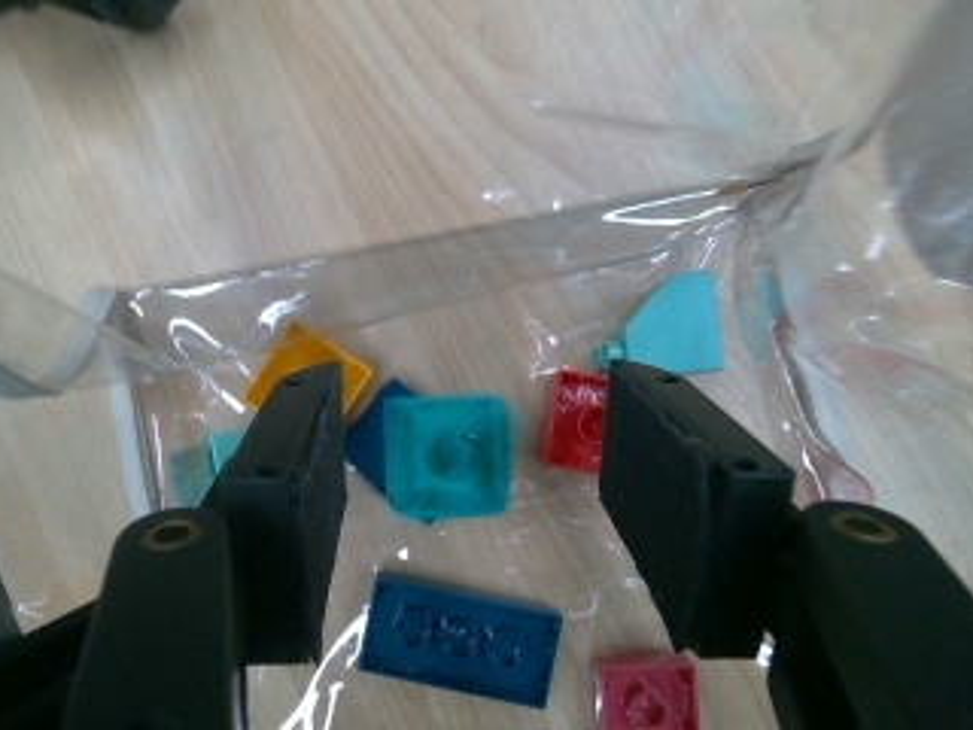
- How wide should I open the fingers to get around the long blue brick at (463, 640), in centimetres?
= 3.5
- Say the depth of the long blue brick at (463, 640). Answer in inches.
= 8.8
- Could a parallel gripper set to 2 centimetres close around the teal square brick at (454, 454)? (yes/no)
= no
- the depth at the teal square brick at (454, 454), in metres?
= 0.214
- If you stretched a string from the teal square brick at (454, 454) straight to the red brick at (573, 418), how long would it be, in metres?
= 0.041
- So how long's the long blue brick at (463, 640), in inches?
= 2.5
